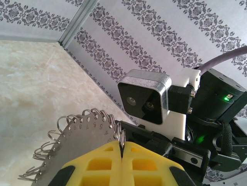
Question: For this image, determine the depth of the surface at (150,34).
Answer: Around 636 mm.

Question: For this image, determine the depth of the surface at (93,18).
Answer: Around 690 mm.

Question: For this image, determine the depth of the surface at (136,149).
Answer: Around 81 mm.

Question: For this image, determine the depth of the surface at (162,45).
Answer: Around 632 mm.

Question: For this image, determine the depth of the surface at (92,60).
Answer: Around 746 mm.

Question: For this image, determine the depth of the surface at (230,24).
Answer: Around 544 mm.

